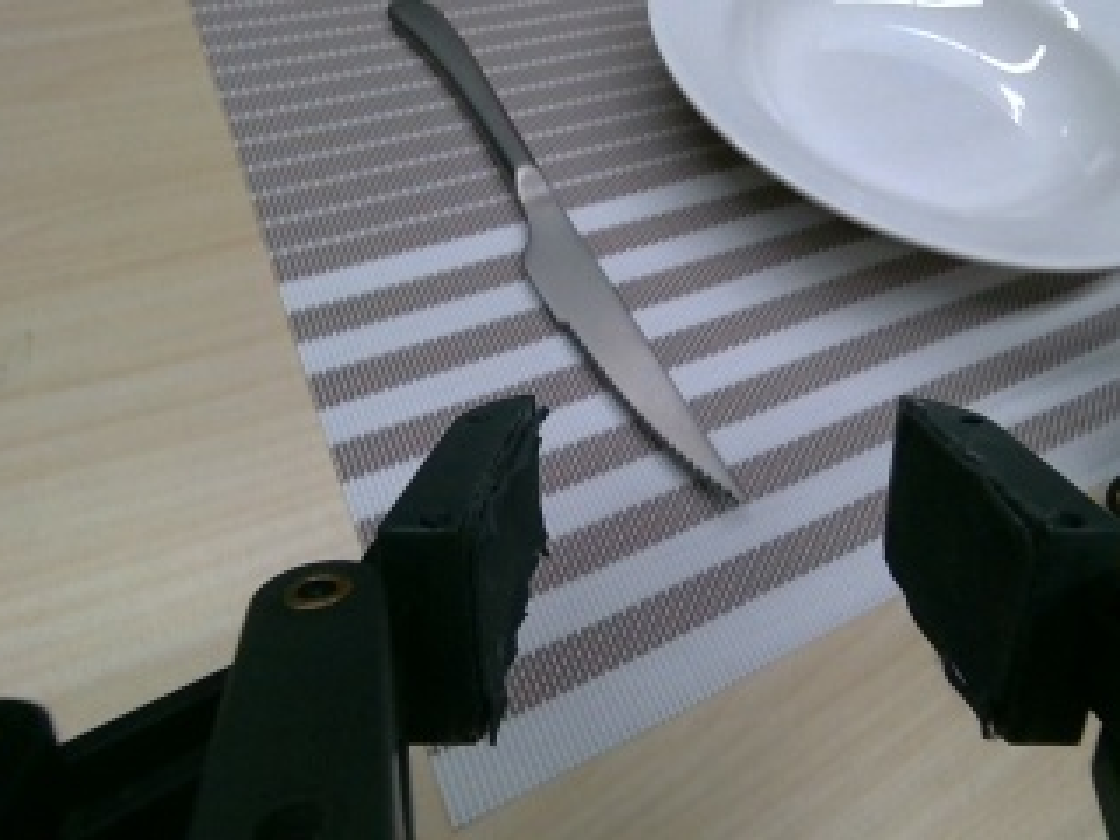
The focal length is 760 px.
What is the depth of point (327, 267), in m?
0.220
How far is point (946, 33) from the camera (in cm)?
31.4
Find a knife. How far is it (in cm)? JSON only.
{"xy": [589, 288], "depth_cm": 22.5}
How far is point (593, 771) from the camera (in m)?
0.162
